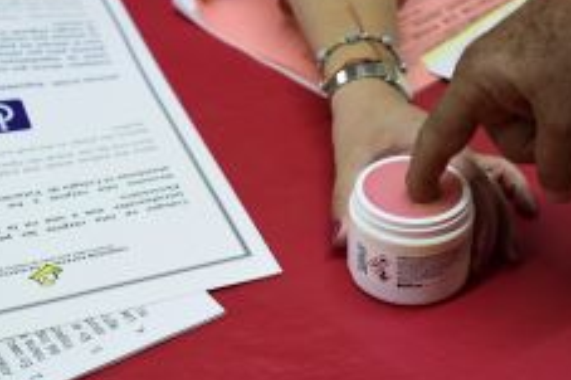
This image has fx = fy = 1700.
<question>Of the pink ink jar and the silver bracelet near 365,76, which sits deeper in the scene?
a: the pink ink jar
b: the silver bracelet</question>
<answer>b</answer>
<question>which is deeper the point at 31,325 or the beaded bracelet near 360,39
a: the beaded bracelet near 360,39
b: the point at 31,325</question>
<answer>a</answer>
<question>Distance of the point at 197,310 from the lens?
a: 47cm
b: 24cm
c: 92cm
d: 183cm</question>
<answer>c</answer>
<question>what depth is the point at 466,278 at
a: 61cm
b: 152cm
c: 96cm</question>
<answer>c</answer>
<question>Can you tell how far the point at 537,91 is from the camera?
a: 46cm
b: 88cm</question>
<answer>b</answer>
